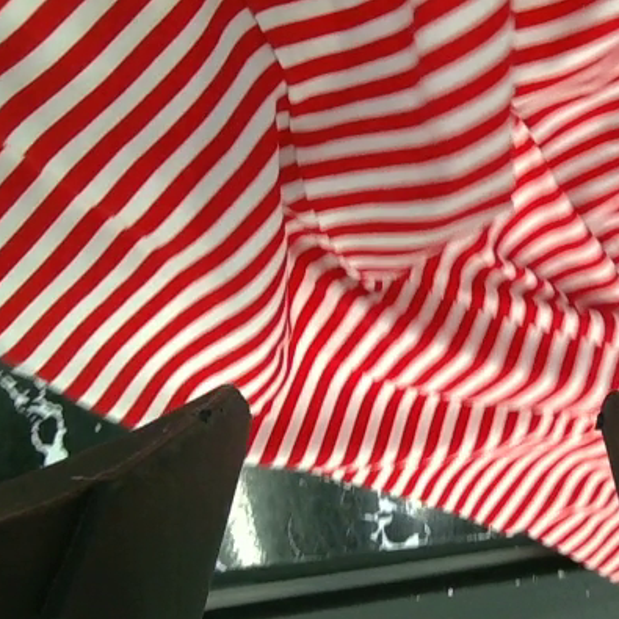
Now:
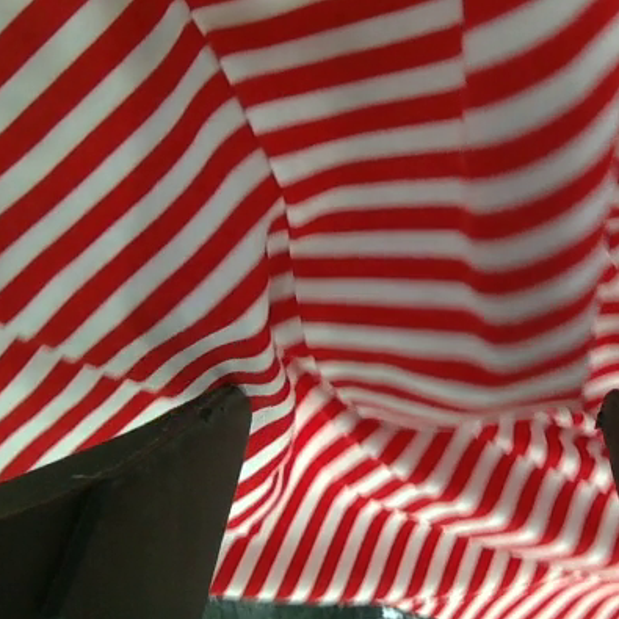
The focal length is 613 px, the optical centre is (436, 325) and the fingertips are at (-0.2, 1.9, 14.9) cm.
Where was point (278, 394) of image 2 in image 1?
[282, 260]
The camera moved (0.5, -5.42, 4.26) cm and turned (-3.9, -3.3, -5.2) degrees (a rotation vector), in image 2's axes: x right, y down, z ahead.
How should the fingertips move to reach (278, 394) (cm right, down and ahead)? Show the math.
In image 1: (282, 260)
Lens distortion: small
Without the rotation = (282, 260) rotated by (3.9, 3.3, 5.2) degrees = (326, 206)
Parallax in y = 206 - 394 = -188 px
Pixels from centre = 206 - 325 = -119 px
Depth = (focal length * move down - pixels from centre * move ahead) / parallax = (613 * (-5.42) - (-119) * 4.26) / (-188) = (-3322.46 - (-506.94)) / (-188) = -2815.52 / (-188) = 15.0 cm
Right of the camera = (x - centre x) * depth / focal length = (278 - 436) * 15.0 / 613 = -3.9 cm
Down from the camera = (y - centre y) * depth / focal length = (394 - 325) * 15.0 / 613 = 1.7 cm
Offset = (right, down, depth) - fingertips = (-3.9, 1.7, 15.0) - (-0.2, 1.9, 14.9) = (-3.7, -0.2, 0.1) cm
Would closing now pinch that exact spot? maybe
